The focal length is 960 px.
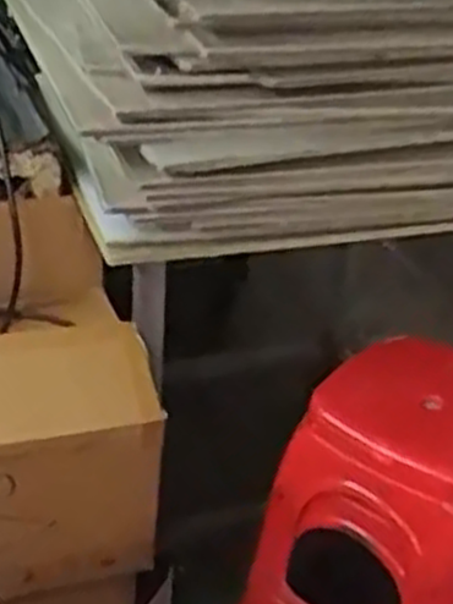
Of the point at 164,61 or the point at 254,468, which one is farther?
the point at 254,468

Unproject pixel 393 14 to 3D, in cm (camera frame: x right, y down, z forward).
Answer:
(21.6, -36.9, 127.4)

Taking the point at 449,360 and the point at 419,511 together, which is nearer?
the point at 419,511

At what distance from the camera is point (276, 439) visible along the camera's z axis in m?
1.973

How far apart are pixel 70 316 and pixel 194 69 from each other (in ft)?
1.271

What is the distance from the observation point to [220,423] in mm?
2053

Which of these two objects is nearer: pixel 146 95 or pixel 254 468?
pixel 146 95

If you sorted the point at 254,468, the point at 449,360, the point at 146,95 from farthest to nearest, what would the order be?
1. the point at 254,468
2. the point at 449,360
3. the point at 146,95

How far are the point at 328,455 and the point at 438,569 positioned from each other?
20.9 cm

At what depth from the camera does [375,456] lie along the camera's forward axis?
3.909 ft

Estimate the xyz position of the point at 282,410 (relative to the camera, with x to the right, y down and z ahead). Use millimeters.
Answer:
(117, 229, 1998)

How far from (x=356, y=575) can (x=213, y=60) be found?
27.03 inches

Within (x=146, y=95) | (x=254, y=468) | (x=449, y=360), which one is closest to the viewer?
(x=146, y=95)

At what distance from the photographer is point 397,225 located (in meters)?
1.279

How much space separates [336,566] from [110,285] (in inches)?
20.30

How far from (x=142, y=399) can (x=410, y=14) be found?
613 mm

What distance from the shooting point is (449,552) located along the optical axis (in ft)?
4.000

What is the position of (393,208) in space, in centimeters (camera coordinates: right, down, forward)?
(22.0, -12.1, 127.2)

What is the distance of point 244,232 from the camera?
48.94 inches

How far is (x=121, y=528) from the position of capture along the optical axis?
1.207 m

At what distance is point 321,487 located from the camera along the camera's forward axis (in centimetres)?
127.1

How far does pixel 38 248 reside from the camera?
1365 millimetres

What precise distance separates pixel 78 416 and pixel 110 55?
45.1 cm
